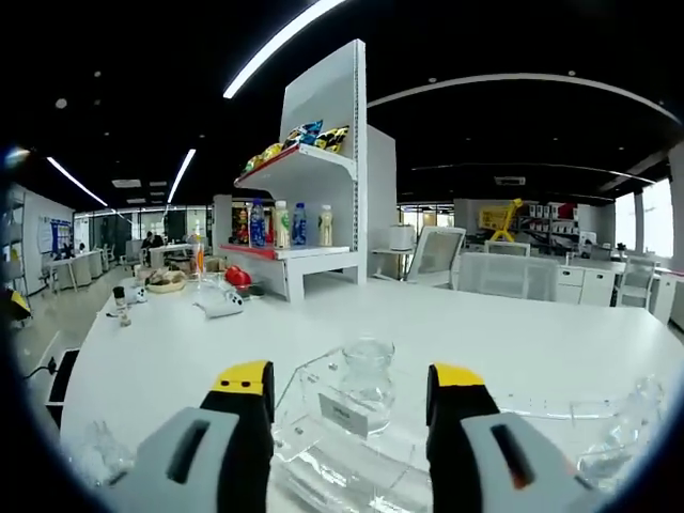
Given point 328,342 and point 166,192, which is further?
point 166,192

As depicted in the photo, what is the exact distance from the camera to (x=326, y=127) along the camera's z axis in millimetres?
1007

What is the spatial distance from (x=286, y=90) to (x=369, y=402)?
182.4 centimetres

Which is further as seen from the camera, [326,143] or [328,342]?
[326,143]

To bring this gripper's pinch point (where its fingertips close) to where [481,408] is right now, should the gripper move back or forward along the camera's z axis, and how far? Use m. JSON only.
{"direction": "back", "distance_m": 0.070}

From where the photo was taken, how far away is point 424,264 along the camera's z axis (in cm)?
130.8

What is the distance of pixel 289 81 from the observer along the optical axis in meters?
2.03

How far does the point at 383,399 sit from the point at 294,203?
1.13 m

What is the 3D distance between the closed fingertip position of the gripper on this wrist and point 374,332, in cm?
41.1

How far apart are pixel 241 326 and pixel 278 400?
30.3cm

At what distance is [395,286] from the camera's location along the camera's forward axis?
0.96 metres

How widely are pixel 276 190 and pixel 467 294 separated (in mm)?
1148

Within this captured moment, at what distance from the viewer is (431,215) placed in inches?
219.29

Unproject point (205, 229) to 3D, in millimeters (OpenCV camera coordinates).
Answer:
(-4766, -938, 6266)

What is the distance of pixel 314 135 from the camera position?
31.76 inches

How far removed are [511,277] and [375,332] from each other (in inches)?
25.67

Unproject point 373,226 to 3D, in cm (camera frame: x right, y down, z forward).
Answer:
(30.2, -42.4, 298.5)

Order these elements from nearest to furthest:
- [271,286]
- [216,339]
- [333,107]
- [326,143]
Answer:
[216,339] < [271,286] < [326,143] < [333,107]

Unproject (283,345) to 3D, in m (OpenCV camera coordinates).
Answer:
(-0.143, 0.187, 0.440)

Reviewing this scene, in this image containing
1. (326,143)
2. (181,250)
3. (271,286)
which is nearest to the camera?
(271,286)

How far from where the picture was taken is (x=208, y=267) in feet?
3.79

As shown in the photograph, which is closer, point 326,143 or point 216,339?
point 216,339

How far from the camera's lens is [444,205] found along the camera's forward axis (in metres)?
5.42

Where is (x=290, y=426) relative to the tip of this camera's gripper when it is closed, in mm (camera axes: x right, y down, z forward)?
(-88, 159, 91)

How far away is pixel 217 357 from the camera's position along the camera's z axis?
359 mm

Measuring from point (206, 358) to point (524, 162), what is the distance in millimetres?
5489

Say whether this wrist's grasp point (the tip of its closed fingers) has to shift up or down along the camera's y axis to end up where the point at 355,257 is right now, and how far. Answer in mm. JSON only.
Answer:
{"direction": "up", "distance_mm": 59}
